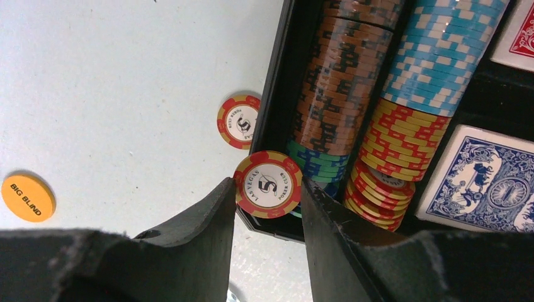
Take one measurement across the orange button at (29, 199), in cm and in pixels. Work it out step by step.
Physical span ≈ 4.8 cm
Opposite edges: (8, 177), (48, 218)
Span in the image = √((48 − 8)² + (218 − 177)²) = 57 px
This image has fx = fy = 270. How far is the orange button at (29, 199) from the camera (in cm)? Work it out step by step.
Depth = focal length × physical span ÷ span in the image = 270 × 4.8 ÷ 57 = 22.7 cm
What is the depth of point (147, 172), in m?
0.220
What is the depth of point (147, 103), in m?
0.200
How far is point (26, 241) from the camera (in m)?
0.034
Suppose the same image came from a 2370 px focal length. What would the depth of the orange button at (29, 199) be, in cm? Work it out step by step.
Depth = focal length × physical span ÷ span in the image = 2370 × 4.8 ÷ 57 = 199.6 cm
